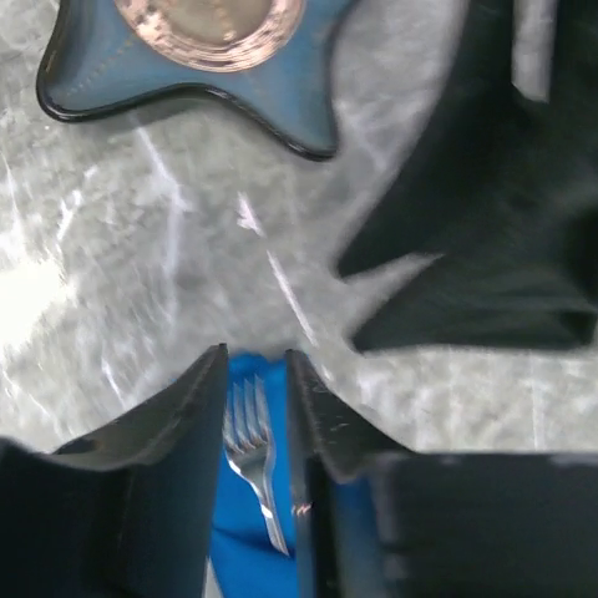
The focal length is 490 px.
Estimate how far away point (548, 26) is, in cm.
13.1
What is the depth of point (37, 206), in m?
0.24
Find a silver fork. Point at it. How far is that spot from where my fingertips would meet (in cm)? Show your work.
Where the fingertips would meet: at (255, 360), depth ≈ 14.9 cm
Silver fork: at (249, 451), depth ≈ 27.2 cm
Ahead = object depth - fingertip depth = 27.2 - 14.9 = 12.3 cm
Right of the fingertips ≈ -0.8 cm
Down from the fingertips ≈ 6.6 cm
Straight-line distance = √(ahead² + right² + down²) = √(12.3² + (-0.8)² + 6.6²) = 14.0 cm
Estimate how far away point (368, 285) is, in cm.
30.6
